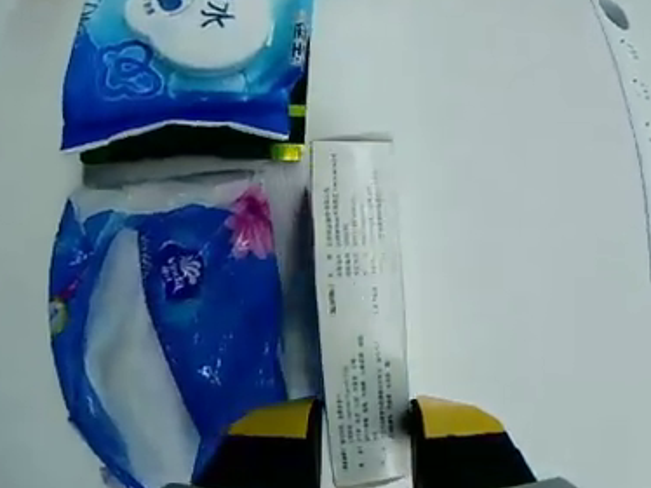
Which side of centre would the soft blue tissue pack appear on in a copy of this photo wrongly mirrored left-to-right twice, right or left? Left.
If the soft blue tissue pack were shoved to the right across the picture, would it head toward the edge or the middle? The middle.
